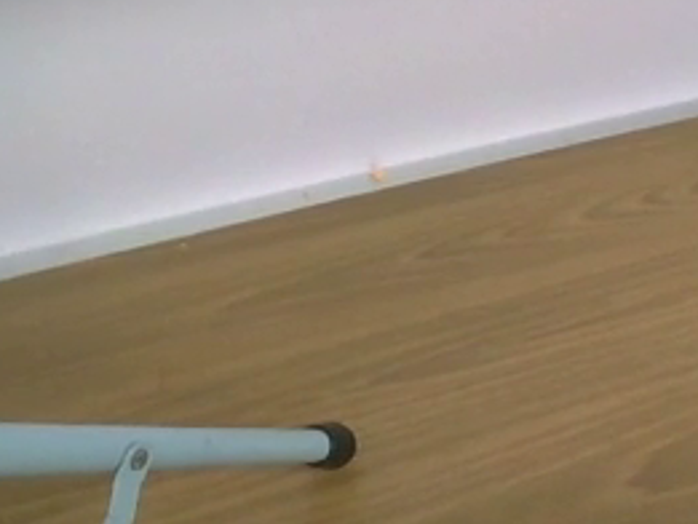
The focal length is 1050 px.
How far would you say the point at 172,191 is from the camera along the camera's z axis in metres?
0.58

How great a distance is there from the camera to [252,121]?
57.2 cm

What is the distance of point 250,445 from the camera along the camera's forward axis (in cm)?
36.3

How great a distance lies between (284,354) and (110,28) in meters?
0.17

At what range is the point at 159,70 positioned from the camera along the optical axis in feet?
1.77

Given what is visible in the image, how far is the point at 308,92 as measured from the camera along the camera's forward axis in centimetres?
57.0

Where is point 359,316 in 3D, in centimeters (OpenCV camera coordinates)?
(0.6, 2.7, 50.7)

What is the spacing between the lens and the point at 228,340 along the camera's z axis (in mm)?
501

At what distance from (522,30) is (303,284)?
0.19 m

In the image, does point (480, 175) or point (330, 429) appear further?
point (480, 175)

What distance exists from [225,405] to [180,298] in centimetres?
7.4

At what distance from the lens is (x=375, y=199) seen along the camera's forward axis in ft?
1.88

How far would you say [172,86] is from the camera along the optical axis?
546 millimetres

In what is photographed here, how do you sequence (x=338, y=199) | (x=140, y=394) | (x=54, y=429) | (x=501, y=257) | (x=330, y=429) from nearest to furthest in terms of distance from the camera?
(x=54, y=429), (x=330, y=429), (x=140, y=394), (x=501, y=257), (x=338, y=199)

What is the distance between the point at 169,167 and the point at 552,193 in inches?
7.88

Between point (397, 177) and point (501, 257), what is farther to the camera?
point (397, 177)

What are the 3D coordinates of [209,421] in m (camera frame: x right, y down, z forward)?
(-0.059, 0.070, 0.466)

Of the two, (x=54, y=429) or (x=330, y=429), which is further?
(x=330, y=429)

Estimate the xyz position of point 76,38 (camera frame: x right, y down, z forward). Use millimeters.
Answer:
(-121, -99, 519)

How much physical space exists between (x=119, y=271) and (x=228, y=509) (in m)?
0.16

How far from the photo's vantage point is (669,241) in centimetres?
53.2

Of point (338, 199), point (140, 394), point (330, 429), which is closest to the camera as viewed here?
point (330, 429)

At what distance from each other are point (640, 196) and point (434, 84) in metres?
0.13
